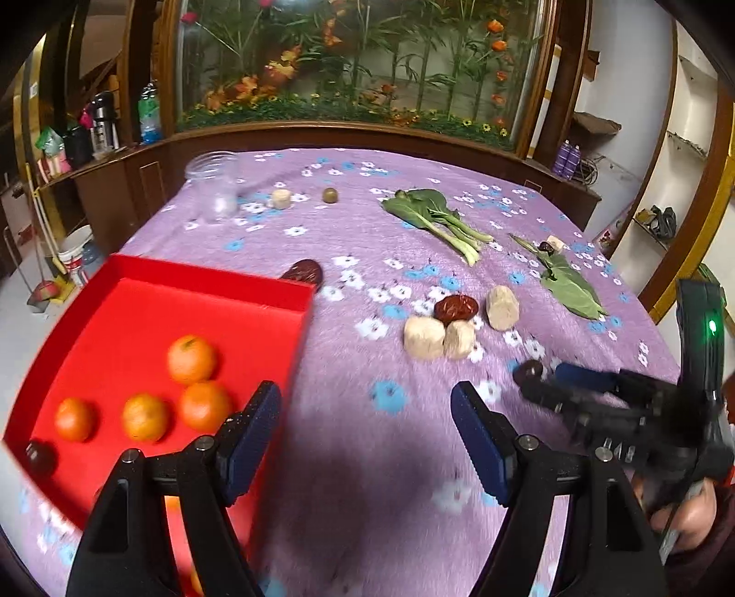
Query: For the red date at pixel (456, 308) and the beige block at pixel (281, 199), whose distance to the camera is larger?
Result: I think the beige block.
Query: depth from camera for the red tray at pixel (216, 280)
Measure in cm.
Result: The camera is 22.1 cm from the red tray at pixel (216, 280).
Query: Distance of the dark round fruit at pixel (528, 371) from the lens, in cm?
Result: It's 20.1 cm away.
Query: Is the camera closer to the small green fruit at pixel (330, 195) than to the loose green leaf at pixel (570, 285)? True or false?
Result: False.
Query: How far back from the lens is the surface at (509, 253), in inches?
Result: I'd say 14.6 in.
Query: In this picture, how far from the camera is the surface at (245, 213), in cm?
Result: Depth: 35.5 cm.
